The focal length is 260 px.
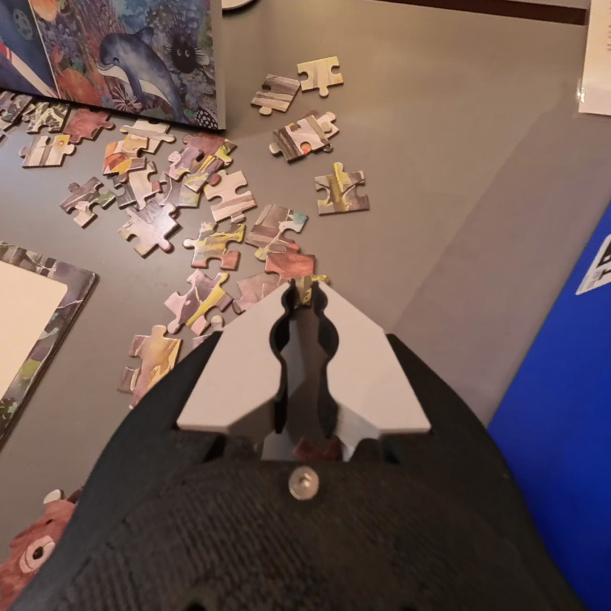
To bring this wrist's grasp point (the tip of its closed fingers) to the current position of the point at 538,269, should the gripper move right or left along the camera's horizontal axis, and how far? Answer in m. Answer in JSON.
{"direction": "right", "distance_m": 0.137}

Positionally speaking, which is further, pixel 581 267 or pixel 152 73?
pixel 152 73

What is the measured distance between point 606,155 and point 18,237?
41.1cm

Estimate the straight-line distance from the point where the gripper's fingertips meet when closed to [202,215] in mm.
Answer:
93

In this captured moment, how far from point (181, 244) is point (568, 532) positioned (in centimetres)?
21.4

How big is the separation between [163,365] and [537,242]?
237mm

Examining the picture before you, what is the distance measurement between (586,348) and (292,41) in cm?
30.3

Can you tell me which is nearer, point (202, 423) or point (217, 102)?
point (202, 423)

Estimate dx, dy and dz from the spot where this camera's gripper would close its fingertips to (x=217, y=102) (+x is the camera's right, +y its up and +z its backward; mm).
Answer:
(-64, 132, -33)

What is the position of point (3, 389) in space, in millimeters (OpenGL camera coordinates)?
(-184, -51, -156)

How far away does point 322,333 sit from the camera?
0.356 feet

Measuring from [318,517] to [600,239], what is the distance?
201 millimetres

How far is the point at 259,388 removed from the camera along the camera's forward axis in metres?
0.07

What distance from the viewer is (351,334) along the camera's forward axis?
0.307ft

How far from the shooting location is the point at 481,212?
6.47 inches

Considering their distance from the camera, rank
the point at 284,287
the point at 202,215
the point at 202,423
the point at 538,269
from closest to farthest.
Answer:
1. the point at 202,423
2. the point at 284,287
3. the point at 538,269
4. the point at 202,215

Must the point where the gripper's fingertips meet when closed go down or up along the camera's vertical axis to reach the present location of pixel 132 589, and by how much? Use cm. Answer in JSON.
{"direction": "down", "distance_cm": 5.6}

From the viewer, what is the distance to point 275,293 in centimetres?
11.8

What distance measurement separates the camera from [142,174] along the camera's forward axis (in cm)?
19.6

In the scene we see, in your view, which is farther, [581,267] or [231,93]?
[231,93]

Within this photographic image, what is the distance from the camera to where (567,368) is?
0.10 metres

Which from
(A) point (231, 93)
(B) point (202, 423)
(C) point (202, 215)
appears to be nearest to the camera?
(B) point (202, 423)

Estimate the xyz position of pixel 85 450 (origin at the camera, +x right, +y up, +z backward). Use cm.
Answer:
(-12.3, -8.1, -14.3)

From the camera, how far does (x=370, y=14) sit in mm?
226

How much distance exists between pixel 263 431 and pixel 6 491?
179 millimetres

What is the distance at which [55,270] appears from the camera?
17.7 cm

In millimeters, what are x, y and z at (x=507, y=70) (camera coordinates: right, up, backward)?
(154, 179, -195)
